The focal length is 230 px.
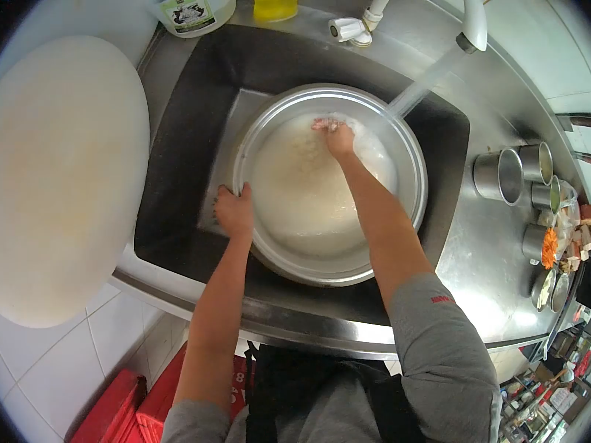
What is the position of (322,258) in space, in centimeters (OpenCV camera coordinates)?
(7.3, 9.8, 60.4)

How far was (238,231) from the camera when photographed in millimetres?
408

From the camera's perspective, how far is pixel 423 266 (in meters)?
0.26

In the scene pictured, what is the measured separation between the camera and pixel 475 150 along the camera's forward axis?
0.37 m

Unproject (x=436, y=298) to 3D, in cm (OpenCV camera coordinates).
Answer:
(15.3, 8.3, 20.2)

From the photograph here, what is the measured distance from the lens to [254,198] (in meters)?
0.56

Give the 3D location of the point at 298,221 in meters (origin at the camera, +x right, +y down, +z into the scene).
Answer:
(0.007, 0.001, 0.578)

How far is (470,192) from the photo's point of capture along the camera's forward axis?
38.5 centimetres

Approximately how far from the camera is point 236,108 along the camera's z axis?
66.3 cm

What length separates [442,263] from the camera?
401 millimetres

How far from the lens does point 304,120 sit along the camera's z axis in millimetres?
531

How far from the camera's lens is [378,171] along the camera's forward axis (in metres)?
0.57
